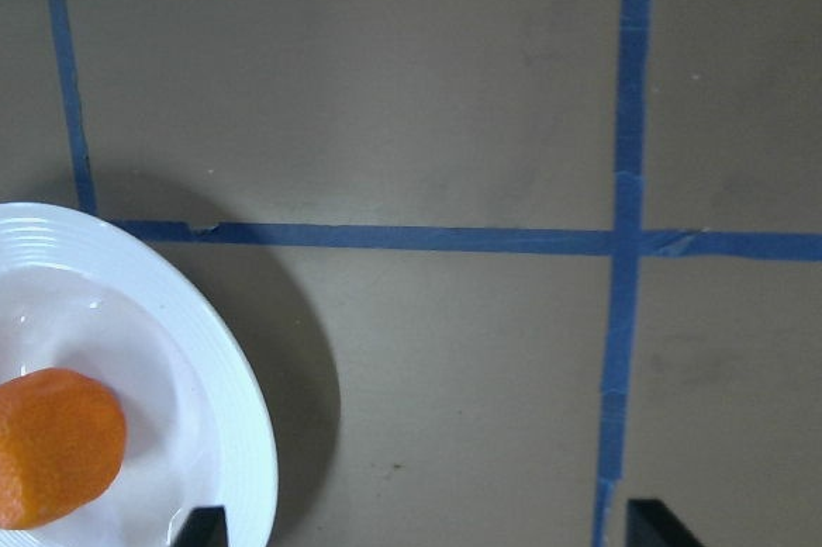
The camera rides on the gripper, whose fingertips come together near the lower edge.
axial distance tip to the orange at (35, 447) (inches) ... 5
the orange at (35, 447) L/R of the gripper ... left
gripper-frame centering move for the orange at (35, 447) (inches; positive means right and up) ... [-6, -1]
